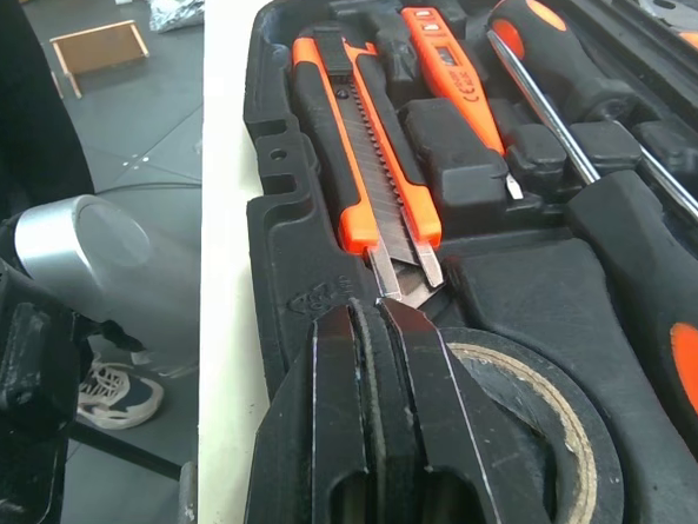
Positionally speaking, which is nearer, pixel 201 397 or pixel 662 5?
pixel 201 397

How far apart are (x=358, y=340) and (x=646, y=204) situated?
0.302 ft

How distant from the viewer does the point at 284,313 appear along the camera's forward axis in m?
0.112

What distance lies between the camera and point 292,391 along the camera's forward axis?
0.218ft

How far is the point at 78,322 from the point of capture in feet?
0.931

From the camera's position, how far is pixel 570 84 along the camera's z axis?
17.0 centimetres

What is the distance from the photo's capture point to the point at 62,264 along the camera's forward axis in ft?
0.961

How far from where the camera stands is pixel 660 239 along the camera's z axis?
0.114 m

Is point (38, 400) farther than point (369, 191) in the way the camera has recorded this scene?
Yes

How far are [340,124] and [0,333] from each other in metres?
0.190

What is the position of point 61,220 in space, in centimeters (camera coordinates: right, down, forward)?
(-18.7, -2.7, 29.5)

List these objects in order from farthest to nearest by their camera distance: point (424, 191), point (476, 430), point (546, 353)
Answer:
1. point (424, 191)
2. point (546, 353)
3. point (476, 430)

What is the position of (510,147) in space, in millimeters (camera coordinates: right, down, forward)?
(52, -37, 152)

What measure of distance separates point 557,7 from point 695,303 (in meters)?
0.167

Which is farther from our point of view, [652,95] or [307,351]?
[652,95]

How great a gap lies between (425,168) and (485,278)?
4.8 centimetres

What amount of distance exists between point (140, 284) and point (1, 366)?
0.135 metres

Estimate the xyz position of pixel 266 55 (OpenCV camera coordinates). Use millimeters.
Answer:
(-34, -85, 191)

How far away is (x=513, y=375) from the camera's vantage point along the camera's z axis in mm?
101

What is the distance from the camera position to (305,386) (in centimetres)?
6.6

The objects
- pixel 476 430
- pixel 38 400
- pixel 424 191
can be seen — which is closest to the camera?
pixel 476 430

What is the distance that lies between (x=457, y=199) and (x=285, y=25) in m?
0.135

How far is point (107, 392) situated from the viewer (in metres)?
0.797
